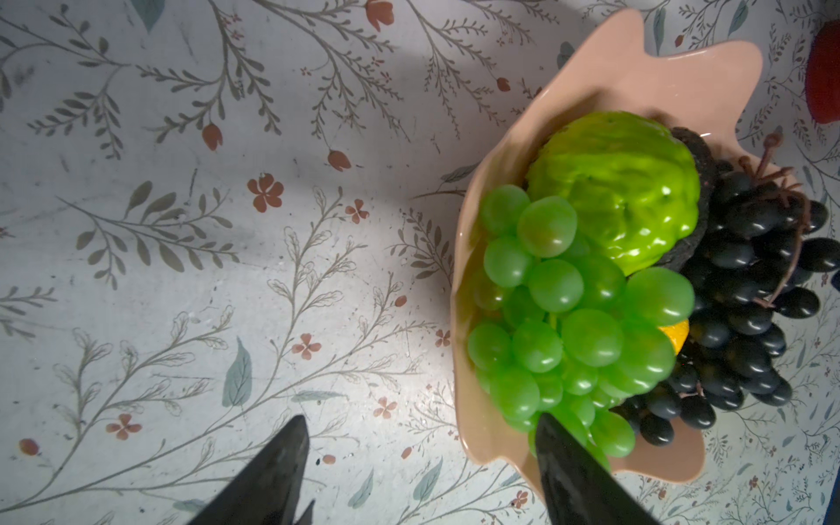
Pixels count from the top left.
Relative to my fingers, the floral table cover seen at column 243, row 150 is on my left.
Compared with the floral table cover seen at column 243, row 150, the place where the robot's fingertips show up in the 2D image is lower.
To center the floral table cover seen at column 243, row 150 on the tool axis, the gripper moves 3.3 in left and 2.7 in up.
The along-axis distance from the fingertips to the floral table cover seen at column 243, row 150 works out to 3.5 in.
